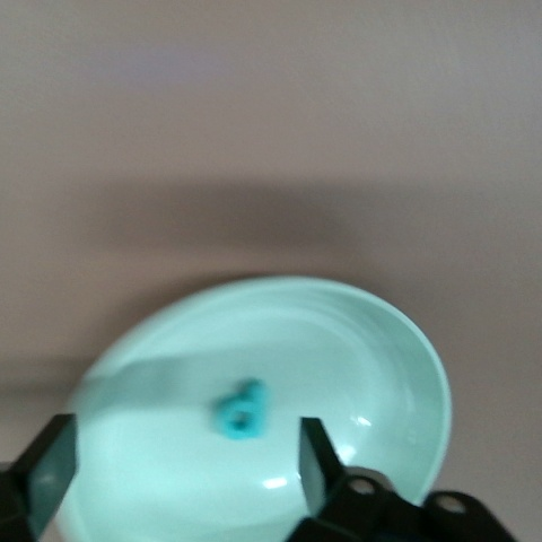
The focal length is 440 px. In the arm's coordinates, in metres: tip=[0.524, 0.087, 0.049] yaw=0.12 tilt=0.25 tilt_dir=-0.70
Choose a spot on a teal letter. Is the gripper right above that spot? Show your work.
Teal letter: at (243, 412)
Spot straight below the gripper: (178, 368)
Gap right in the image ≈ 0.032 m
Gap up in the image ≈ -0.029 m
Image right, in the arm's axes = (cos(yaw), sin(yaw)) = (cos(0.12), sin(0.12)) = (0.993, 0.120)
Image up, in the arm's axes = (-sin(yaw), cos(yaw)) = (-0.120, 0.993)
Move = gap right · image right + gap up · image up = 0.032 · (0.993, 0.120) + (-0.029) · (-0.120, 0.993) = (0.035, -0.025) m
New position = tip + move = (0.524, 0.087) + (0.035, -0.025) = (0.559, 0.062) m
Length of the move = √(0.035² + (-0.025)²) = 0.043 m
Lined up (within 0.02 m)? 0.043 ≥ 0.02, so no
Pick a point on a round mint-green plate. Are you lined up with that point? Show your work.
Round mint-green plate: at (385, 350)
Spot straight below the gripper: (178, 368)
Gap right in the image ≈ 0.106 m
Gap up in the image ≈ 0.000 m
Image right, in the arm's axes = (cos(yaw), sin(yaw)) = (cos(0.12), sin(0.12)) = (0.993, 0.120)
Image up, in the arm's axes = (-sin(yaw), cos(yaw)) = (-0.120, 0.993)
Move = gap right · image right + gap up · image up = 0.106 · (0.993, 0.120) + 0.000 · (-0.120, 0.993) = (0.105, 0.013) m
New position = tip + move = (0.524, 0.087) + (0.105, 0.013) = (0.629, 0.100) m
Length of the move = √(0.105² + 0.013²) = 0.106 m
Lined up (within 0.02 m)? 0.106 ≥ 0.02, so no
